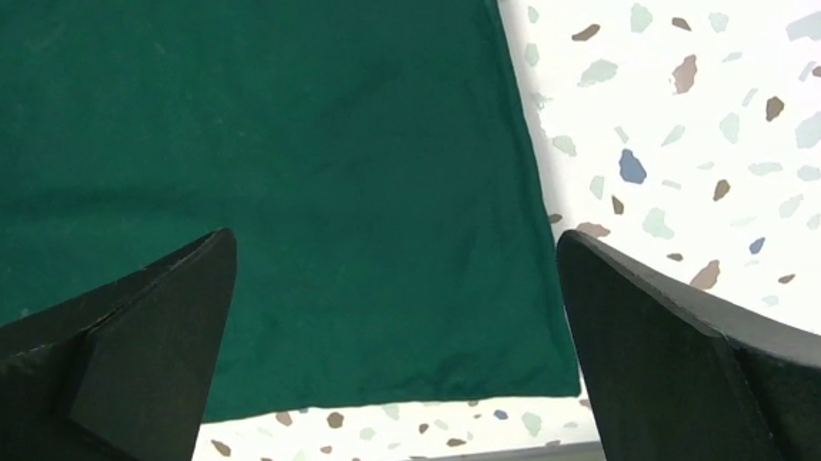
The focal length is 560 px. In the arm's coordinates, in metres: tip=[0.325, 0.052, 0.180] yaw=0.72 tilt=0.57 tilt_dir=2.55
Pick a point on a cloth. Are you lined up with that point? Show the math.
Cloth: pixel (204, 29)
Going straight down, the gripper lands at: (448, 114)
Error right in the picture ≈ -0.135 m
Error up in the picture ≈ 0.044 m
Picture right, in the arm's axes = (cos(yaw), sin(yaw)) = (cos(0.72), sin(0.72)) = (0.752, 0.659)
Picture up, in the arm's axes = (-sin(yaw), cos(yaw)) = (-0.659, 0.752)
Move = error right × picture right + error up × picture up = -0.135 × (0.752, 0.659) + 0.044 × (-0.659, 0.752) = (-0.131, -0.056) m
Target = tip + move = (0.325, 0.052) + (-0.131, -0.056) = (0.194, -0.004) m
Length of the move = √((-0.131)² + (-0.056)²) = 0.142 m
Lined up (within 0.02 m)? 0.142 ≥ 0.02, so no
